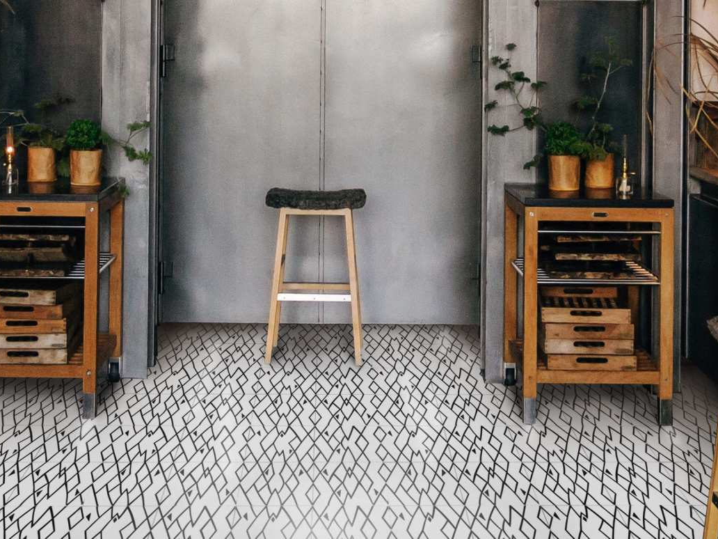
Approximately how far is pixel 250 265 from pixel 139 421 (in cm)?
150

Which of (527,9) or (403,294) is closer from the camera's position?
(527,9)

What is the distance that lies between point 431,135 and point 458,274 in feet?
2.51

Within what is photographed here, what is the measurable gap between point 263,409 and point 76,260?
0.99m

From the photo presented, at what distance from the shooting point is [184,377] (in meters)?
4.26

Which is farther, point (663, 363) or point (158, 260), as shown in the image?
point (158, 260)

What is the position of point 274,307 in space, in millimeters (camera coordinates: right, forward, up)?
(-410, 4451, -184)

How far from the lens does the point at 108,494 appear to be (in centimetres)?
300

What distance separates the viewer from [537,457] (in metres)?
3.40

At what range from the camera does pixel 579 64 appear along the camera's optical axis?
420 centimetres

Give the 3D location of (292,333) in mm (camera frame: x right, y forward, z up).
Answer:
(-367, 5071, -355)

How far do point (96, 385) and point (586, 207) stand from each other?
2107mm

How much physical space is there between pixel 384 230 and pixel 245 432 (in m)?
1.76

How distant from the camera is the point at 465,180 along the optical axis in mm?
5000

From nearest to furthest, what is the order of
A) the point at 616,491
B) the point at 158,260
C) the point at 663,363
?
the point at 616,491, the point at 663,363, the point at 158,260

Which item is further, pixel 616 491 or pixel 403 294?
pixel 403 294

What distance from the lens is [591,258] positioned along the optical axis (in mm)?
3661

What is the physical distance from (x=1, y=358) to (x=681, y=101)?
3.01 metres

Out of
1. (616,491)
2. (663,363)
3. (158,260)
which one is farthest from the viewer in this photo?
(158,260)

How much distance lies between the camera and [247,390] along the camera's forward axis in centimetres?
413

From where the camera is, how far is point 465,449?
348 cm

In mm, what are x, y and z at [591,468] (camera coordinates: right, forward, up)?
(820, 3307, -704)

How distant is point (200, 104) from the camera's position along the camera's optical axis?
15.9 ft
